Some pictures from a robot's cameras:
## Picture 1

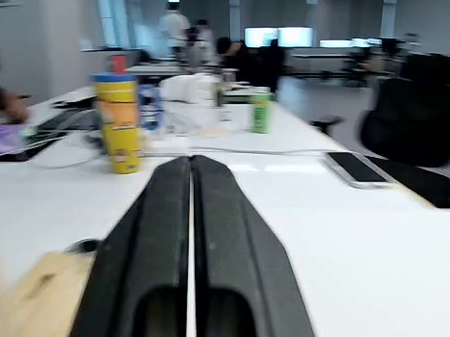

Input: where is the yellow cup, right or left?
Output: left
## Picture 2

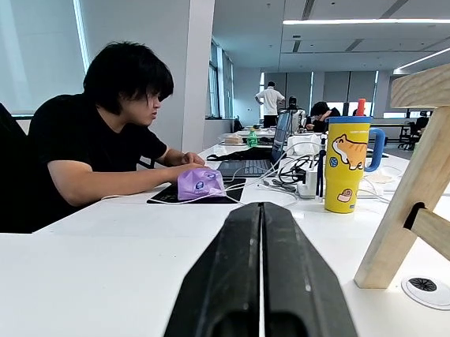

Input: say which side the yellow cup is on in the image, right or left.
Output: right
